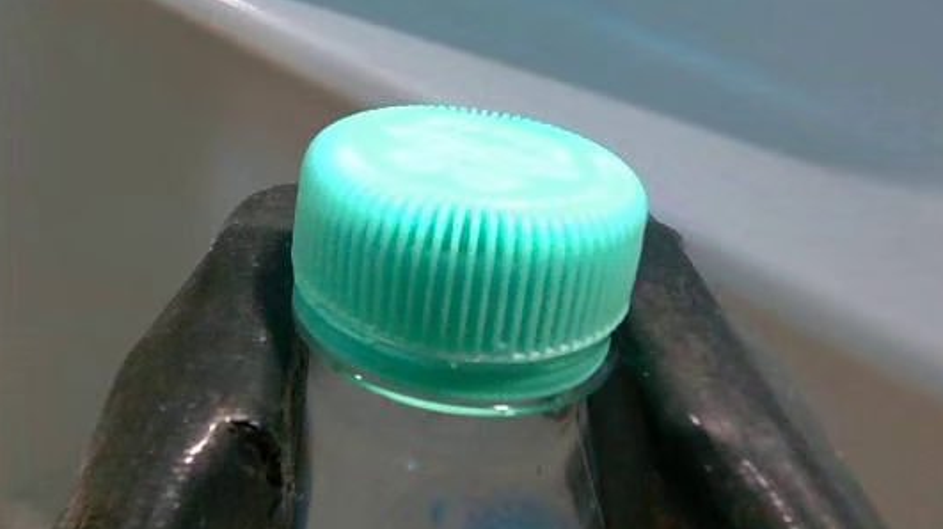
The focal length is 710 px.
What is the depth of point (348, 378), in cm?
6.3
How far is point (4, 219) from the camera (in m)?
0.20
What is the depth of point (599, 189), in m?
0.06
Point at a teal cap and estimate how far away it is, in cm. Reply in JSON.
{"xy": [469, 238], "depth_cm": 5.8}
